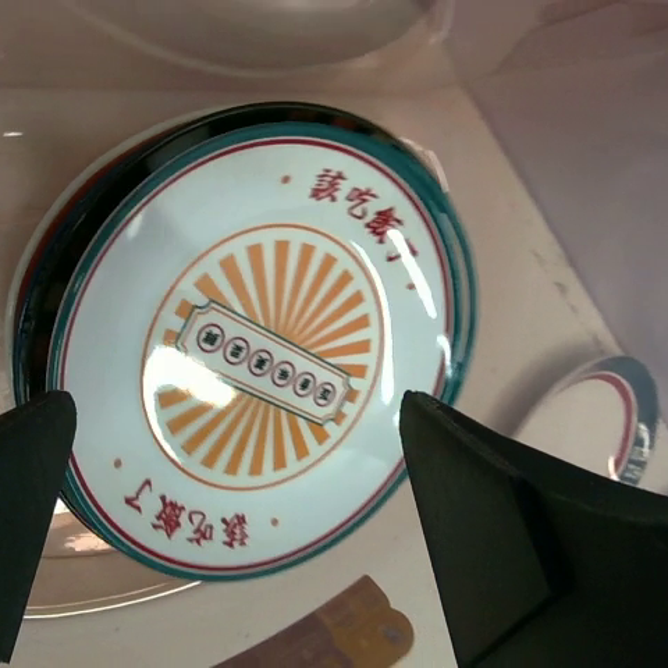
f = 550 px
### In the direction the gripper is pointing, how far off is the orange sunburst plate @ column 267, row 355, in cm?
6.4 cm

### The orange sunburst plate @ column 267, row 355 sits on which side of the fingers, left or right?
right

